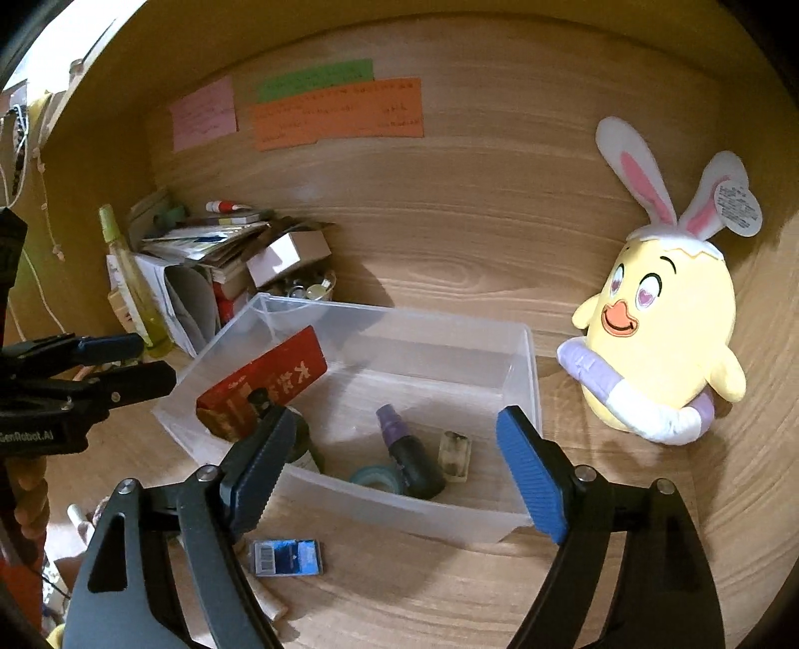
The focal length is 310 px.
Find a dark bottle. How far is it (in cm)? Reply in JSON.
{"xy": [423, 476], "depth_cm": 18.7}
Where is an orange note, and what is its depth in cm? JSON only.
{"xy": [370, 109], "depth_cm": 25.4}
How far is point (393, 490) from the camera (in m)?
0.191
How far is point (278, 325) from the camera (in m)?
0.307
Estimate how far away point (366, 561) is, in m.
0.164
